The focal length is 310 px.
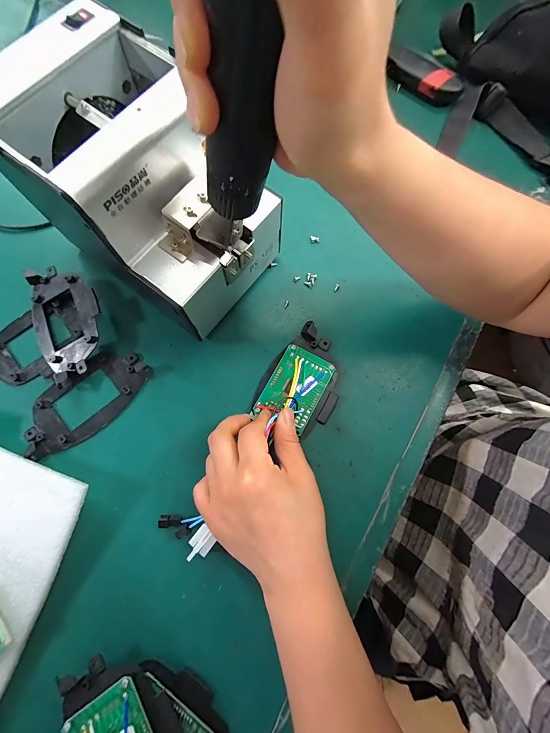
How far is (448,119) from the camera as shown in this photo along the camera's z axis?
1.274 feet

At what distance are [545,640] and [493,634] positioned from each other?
41 millimetres

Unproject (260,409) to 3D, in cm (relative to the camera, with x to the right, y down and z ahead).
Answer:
(-1.3, 3.9, 28.1)

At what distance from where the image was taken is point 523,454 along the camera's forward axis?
10.15 inches

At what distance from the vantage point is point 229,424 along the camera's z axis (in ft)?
0.837

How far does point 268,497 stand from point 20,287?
1.061ft

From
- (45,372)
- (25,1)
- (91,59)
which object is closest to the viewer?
(91,59)

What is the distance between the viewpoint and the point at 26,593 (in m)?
0.237

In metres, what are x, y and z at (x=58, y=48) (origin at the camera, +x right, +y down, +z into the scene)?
(-0.142, -0.210, 0.204)

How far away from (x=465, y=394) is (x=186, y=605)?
17.00 inches

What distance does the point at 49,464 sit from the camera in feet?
0.883

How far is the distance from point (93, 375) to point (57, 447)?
0.229 feet

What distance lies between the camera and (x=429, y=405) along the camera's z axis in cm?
29.1

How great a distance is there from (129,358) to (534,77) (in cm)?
55.1

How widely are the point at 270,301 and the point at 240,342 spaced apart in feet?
0.171

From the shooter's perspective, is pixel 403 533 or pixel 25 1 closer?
pixel 403 533

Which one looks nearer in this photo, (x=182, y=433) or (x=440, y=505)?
(x=182, y=433)

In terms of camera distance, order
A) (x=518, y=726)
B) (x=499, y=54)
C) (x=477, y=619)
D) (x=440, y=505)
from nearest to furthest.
(x=518, y=726) → (x=477, y=619) → (x=440, y=505) → (x=499, y=54)

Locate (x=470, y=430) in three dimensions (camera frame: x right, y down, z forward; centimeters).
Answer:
(23.6, 7.7, 37.5)

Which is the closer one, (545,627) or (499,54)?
(545,627)

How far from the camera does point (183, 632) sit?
241 millimetres

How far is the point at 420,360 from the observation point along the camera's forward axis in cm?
30.3

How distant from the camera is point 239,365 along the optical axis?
0.984 ft
